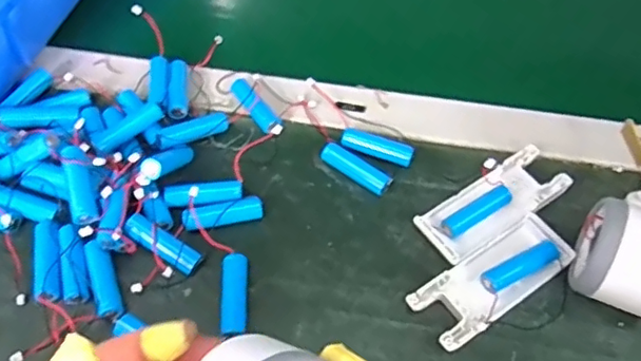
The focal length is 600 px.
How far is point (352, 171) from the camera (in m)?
0.40
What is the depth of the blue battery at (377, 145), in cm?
42.1
